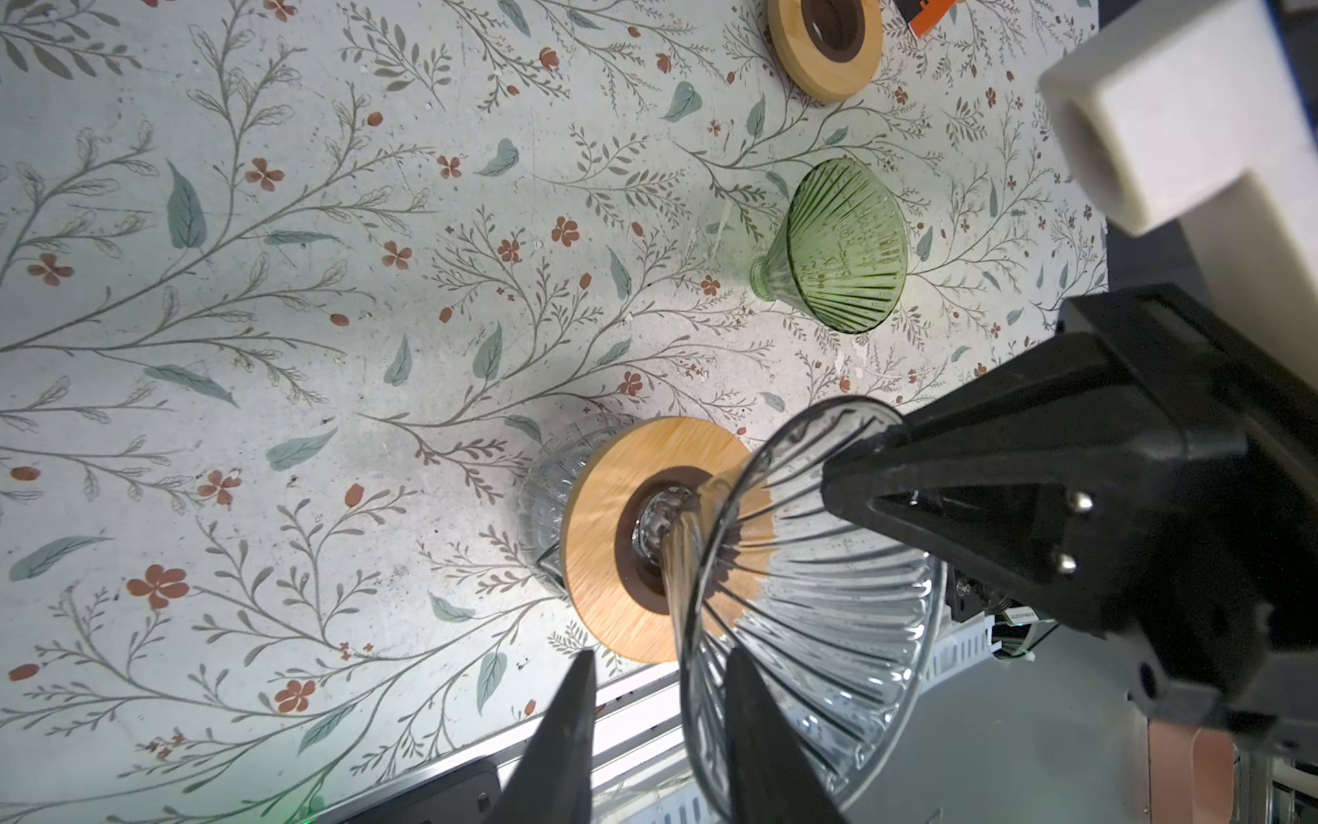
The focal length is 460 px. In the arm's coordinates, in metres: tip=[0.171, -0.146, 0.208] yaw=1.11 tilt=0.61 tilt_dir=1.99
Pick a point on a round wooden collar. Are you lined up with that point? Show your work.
Round wooden collar: pixel (606, 500)
Where the gripper would land if lowered vertically: (552, 548)
Gap right in the picture ≈ 0.020 m
Gap up in the picture ≈ 0.018 m
Picture right, in the arm's axes = (cos(yaw), sin(yaw)) = (cos(1.11), sin(1.11)) = (0.445, 0.896)
Picture up, in the arm's axes = (-sin(yaw), cos(yaw)) = (-0.896, 0.445)
Move = gap right * picture right + gap up * picture up = 0.020 * (0.445, 0.896) + 0.018 * (-0.896, 0.445) = (-0.007, 0.026) m
Target = tip + move = (0.171, -0.146) + (-0.007, 0.026) = (0.164, -0.120) m
Distance to move = sqrt((-0.007)^2 + 0.026^2) = 0.027 m
Lined up (within 0.02 m)? 0.027 >= 0.02, so no
